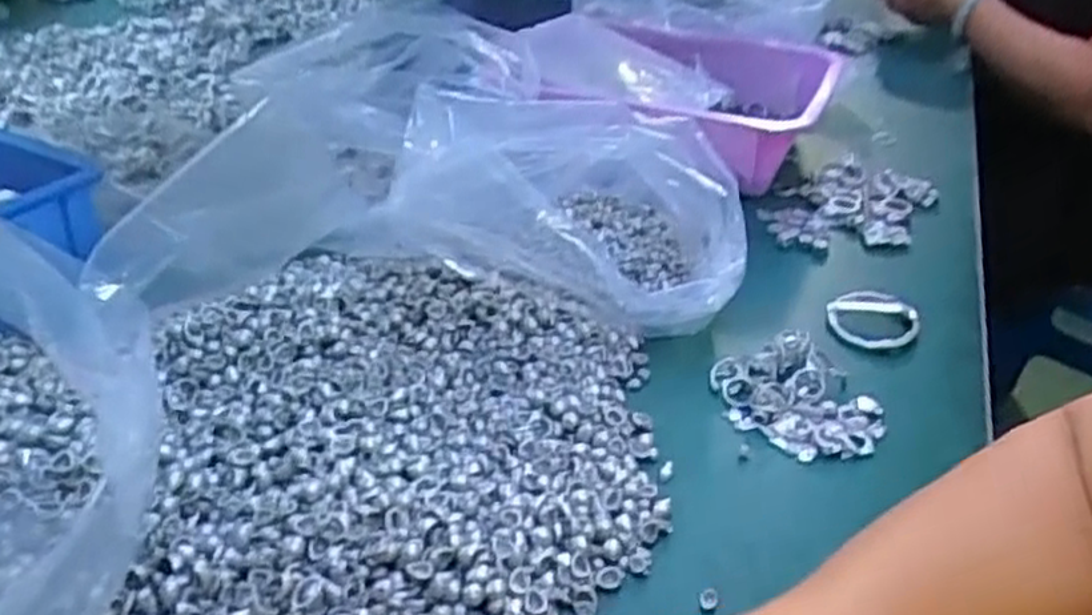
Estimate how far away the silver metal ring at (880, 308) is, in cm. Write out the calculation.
Opposite edges: (826, 321), (920, 321)
Physical size ~ 6.3 cm
Apparent size = 920 - 826 = 94 px
Focal length ~ 930 px
Depth = focal length * physical size / apparent size = 930 * 6.3 / 94 = 62.3 cm
